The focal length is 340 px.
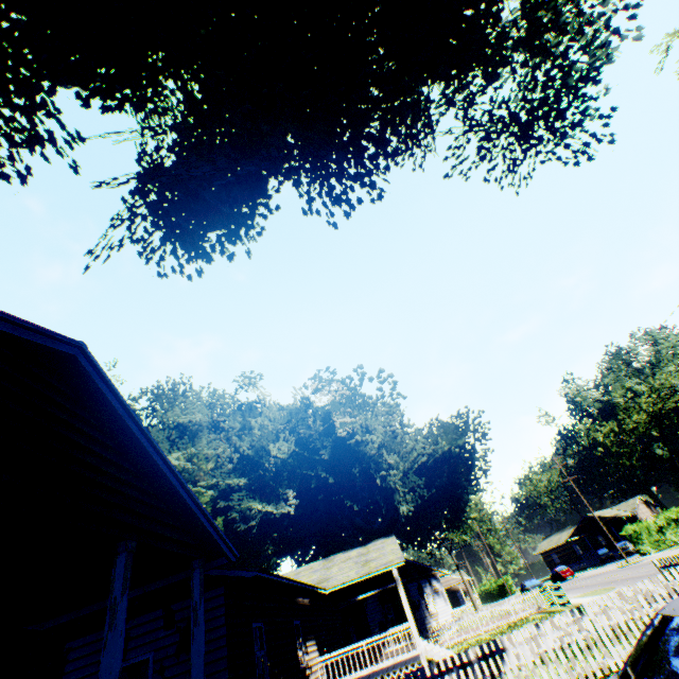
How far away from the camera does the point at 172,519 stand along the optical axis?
23.3ft

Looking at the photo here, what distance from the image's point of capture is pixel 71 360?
5195 mm

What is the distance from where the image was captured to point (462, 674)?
13922mm

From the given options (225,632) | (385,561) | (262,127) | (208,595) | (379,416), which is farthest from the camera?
(379,416)

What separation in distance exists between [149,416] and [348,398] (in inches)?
665

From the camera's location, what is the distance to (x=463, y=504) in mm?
28141

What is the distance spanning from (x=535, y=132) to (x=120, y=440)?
1573cm

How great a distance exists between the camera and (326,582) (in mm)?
18375

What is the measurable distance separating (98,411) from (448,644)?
31.7 m

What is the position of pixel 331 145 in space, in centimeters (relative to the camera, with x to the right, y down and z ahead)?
(-23, -549, 962)

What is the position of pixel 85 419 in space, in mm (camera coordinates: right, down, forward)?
(-4225, 1332, 5645)

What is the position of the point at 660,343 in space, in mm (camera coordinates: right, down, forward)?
(69776, 807, 73812)

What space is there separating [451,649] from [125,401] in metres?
27.3

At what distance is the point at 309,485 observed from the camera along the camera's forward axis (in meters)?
27.8

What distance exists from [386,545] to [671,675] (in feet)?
68.1

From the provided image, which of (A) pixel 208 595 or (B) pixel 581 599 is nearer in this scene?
(A) pixel 208 595

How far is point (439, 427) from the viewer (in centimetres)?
2678

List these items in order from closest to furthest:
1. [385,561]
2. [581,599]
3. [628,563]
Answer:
[385,561] → [581,599] → [628,563]

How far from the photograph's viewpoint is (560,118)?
1198 centimetres

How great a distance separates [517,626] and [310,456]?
17465mm

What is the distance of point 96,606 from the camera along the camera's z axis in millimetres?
7836

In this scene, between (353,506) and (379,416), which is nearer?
(353,506)

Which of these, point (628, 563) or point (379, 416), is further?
point (628, 563)
